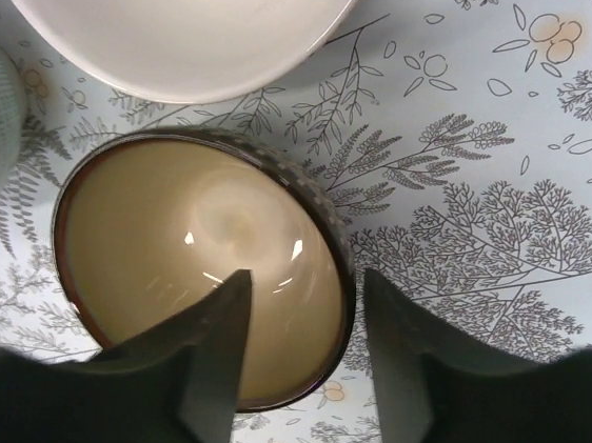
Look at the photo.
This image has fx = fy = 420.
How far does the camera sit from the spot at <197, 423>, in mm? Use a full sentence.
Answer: The camera is separated from the spot at <197, 423> by 80 mm.
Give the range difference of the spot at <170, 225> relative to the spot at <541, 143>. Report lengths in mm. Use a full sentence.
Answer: The depth of the spot at <170, 225> exceeds that of the spot at <541, 143> by 33 mm.
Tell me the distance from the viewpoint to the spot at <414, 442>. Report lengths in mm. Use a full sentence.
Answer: The spot at <414, 442> has a depth from the camera of 74 mm.
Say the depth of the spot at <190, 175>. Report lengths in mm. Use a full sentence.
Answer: The z-distance from the camera to the spot at <190, 175> is 162 mm.
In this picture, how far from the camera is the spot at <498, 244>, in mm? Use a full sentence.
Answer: Relative to the camera, the spot at <498, 244> sits at a depth of 170 mm.
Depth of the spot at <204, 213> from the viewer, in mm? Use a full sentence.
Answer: From the viewpoint of this photo, the spot at <204, 213> is 185 mm away.
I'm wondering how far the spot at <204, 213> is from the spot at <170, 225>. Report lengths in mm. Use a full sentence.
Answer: The distance separating the spot at <170, 225> and the spot at <204, 213> is roughly 16 mm.
